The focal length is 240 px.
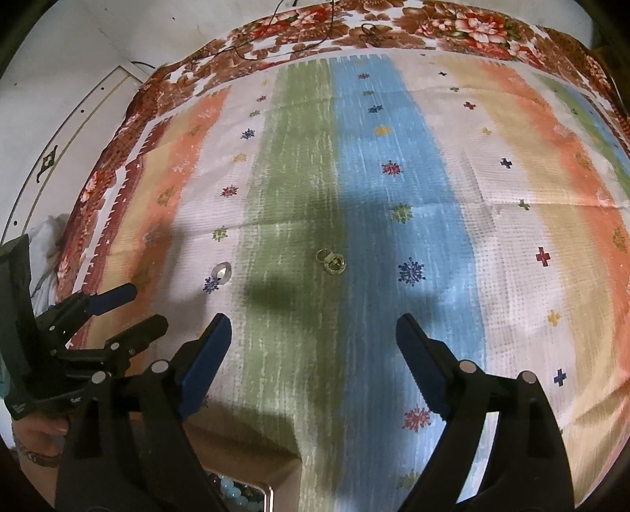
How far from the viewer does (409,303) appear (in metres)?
0.18

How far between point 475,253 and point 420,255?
2.05 inches

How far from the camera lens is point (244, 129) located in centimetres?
33.4

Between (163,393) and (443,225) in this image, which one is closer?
(163,393)

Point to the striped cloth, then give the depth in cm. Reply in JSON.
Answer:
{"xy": [393, 220], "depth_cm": 21.1}

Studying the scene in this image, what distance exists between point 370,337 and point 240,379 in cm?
11.7

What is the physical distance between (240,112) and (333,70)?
19.0cm

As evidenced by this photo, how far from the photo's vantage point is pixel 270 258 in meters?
0.23

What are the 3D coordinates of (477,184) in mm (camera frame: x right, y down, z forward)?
(166, -72, 200)

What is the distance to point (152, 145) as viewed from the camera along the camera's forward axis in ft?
1.41

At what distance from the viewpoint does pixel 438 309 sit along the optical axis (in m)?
0.17

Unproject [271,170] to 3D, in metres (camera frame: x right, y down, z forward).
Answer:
(-0.052, -0.102, 0.277)

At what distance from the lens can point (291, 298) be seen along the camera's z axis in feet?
0.67

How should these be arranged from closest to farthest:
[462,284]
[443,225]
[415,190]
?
[462,284] < [443,225] < [415,190]

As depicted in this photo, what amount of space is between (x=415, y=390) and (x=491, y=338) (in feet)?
0.25

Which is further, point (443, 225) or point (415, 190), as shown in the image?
point (415, 190)

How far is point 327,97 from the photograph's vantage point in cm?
31.8

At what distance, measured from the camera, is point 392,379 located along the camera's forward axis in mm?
157
